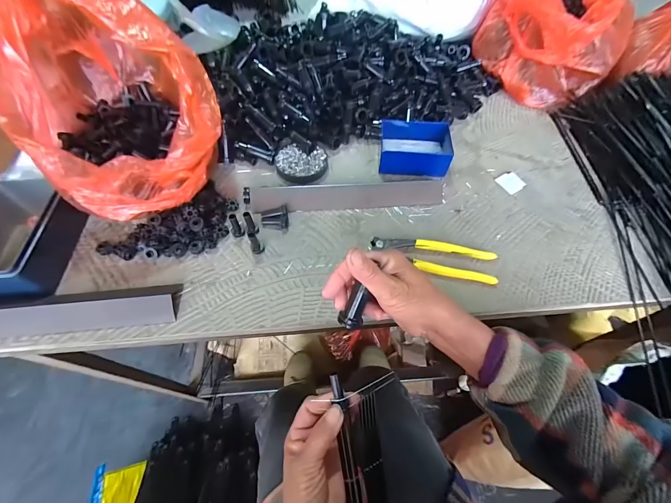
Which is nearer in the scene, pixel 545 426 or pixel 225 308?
pixel 545 426

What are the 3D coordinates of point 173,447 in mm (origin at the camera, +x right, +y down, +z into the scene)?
(-484, 585, 929)

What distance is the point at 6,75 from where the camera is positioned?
1.180ft

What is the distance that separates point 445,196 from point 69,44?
23.07 inches

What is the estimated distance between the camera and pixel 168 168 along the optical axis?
390 mm

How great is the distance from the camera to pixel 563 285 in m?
0.40

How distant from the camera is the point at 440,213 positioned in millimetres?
463

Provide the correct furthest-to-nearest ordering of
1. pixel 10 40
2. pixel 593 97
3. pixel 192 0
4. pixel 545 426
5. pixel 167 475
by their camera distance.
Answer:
pixel 167 475 → pixel 192 0 → pixel 593 97 → pixel 10 40 → pixel 545 426

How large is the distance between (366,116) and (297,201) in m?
0.20

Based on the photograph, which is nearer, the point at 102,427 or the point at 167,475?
the point at 167,475

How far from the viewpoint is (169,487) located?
2.844 ft

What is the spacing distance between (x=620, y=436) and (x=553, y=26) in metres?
0.61

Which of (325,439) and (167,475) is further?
(167,475)

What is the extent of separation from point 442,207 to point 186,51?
0.41 metres

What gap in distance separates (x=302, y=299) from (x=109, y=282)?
0.827ft

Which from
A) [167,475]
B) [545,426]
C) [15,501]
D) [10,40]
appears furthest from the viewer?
[15,501]

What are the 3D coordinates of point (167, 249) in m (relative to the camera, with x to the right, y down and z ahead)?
(-0.224, -0.003, 0.415)

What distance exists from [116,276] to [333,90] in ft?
1.41

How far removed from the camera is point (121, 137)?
18.19 inches

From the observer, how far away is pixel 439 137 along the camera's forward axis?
1.696 ft

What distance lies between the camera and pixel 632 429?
0.779 feet

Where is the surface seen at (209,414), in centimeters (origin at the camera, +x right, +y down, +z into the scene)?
(-40.3, 52.1, 99.4)

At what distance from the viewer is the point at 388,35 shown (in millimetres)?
613
